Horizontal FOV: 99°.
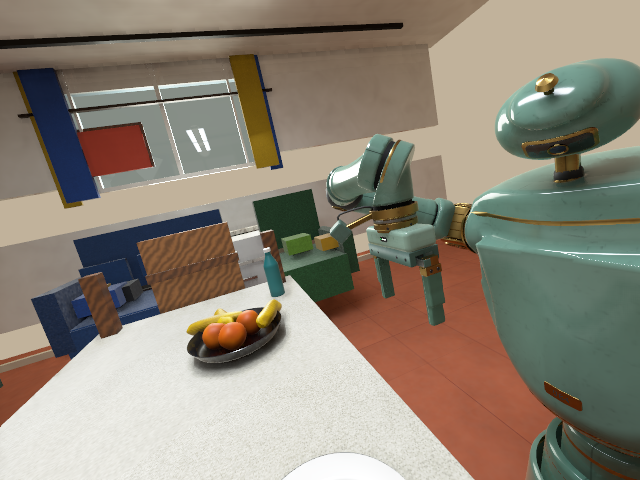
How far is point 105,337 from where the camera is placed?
1.298 m

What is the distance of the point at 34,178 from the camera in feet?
10.072

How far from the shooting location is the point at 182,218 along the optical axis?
277.7cm

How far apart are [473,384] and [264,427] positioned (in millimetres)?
1510

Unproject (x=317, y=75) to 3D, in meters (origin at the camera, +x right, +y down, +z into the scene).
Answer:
(-0.036, -2.349, 3.915)

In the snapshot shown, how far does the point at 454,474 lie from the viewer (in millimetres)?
414

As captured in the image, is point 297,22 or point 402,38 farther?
point 402,38

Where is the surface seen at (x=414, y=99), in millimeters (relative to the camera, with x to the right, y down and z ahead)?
(1527, -2270, 4430)

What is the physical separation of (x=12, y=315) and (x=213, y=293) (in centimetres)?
335.5

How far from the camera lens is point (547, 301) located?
18.60 inches

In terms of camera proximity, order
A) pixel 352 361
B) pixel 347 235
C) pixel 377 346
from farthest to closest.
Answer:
pixel 377 346, pixel 352 361, pixel 347 235

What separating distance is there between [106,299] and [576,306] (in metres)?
1.666

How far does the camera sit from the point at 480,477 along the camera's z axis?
3.714ft

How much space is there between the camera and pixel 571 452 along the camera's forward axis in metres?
0.592

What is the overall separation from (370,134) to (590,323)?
423.8cm

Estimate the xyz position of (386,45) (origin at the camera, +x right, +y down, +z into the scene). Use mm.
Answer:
(1008, -2948, 4156)

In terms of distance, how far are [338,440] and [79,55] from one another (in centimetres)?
419.0

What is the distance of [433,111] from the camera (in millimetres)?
4562

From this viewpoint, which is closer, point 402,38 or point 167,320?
point 167,320

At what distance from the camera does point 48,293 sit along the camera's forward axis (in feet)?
6.692

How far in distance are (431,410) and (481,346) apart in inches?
27.03

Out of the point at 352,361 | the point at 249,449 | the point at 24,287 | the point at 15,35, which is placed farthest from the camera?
the point at 24,287

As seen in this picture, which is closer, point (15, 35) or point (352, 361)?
point (352, 361)
